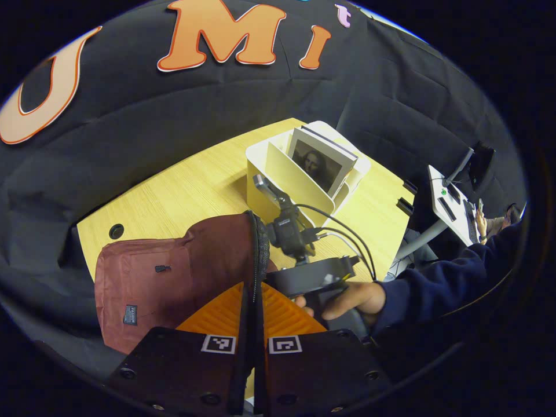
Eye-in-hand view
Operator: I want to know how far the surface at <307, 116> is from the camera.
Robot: Roughly 1.008m
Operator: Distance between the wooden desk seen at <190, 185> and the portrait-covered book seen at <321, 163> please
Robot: Roughly 0.401m
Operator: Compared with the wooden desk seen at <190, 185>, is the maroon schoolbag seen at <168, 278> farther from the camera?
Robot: No
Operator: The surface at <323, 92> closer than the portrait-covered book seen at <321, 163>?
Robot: No
